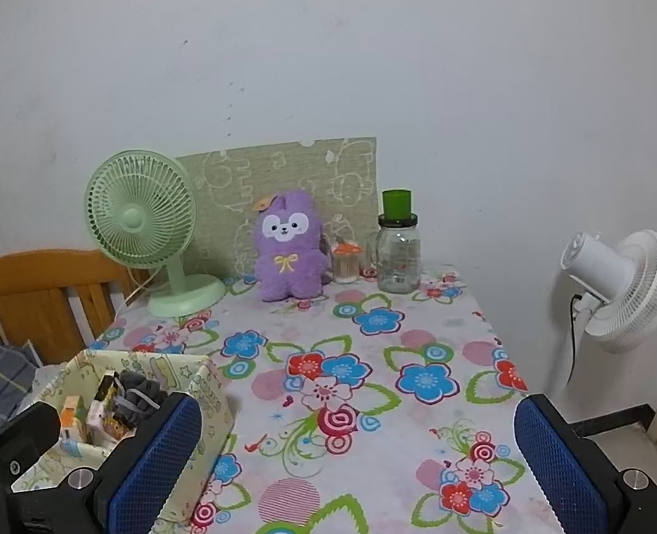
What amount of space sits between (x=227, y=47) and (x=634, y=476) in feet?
2.802

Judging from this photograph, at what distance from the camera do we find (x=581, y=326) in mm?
707

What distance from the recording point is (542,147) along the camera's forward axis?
28.62 inches

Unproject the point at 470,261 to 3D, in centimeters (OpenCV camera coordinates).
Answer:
(32.4, -1.4, 83.0)

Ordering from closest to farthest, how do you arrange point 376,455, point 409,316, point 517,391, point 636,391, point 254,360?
point 376,455
point 517,391
point 254,360
point 409,316
point 636,391

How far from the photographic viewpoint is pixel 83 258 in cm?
82.3

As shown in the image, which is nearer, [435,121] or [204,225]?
[435,121]

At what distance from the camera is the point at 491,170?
75.5 centimetres

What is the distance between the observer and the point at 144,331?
2.117 feet

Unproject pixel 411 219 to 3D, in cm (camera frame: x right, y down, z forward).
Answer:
(14.5, -8.4, 66.0)

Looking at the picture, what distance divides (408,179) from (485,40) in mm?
358

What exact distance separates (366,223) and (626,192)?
2.249 ft

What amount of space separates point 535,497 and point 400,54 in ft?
2.522

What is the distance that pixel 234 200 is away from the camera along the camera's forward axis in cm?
80.3

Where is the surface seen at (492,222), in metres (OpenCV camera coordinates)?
(0.365, -0.103, 0.796)

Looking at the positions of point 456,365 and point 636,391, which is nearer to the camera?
point 456,365

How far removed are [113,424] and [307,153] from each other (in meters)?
0.612

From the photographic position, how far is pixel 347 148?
0.757 metres

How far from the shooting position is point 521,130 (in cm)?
71.8

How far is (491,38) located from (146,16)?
75.3cm

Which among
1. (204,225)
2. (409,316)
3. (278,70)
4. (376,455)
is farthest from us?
(204,225)

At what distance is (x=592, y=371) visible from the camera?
93.8 cm

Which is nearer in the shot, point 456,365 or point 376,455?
point 376,455
